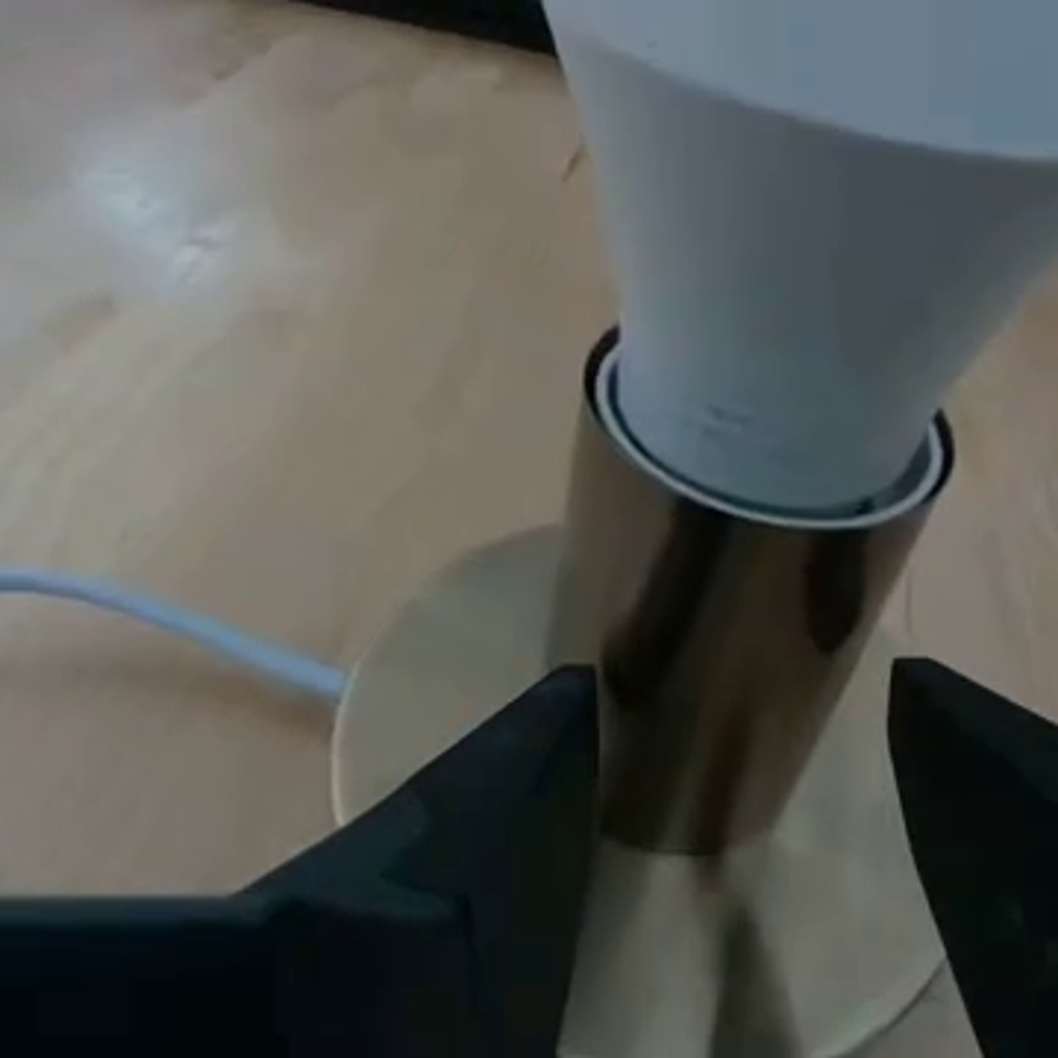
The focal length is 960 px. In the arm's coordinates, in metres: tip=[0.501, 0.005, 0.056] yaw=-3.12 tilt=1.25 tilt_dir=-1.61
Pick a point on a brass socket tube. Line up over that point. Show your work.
Brass socket tube: pixel (733, 645)
Going straight down, the gripper lands at: (741, 702)
Offset right in the picture ≈ -0.005 m
Offset up in the picture ≈ -0.005 m, after correcting for the viewing angle (in raw pixels, the point is above the landing spot)
Picture right, in the arm's axes = (cos(yaw), sin(yaw)) = (cos(-3.12), sin(-3.12)) = (-1.000, -0.022)
Picture up, in the arm's axes = (-sin(yaw), cos(yaw)) = (0.022, -1.000)
Move = offset right × picture right + offset up × picture up = -0.005 × (-1.000, -0.022) + (-0.005) × (0.022, -1.000) = (0.005, 0.005) m
New position = tip + move = (0.501, 0.005) + (0.005, 0.005) = (0.506, 0.010) m
Length of the move = √(0.005² + 0.005²) = 0.007 m
Lined up already (within 0.02 m)? 0.007 < 0.02, so yes
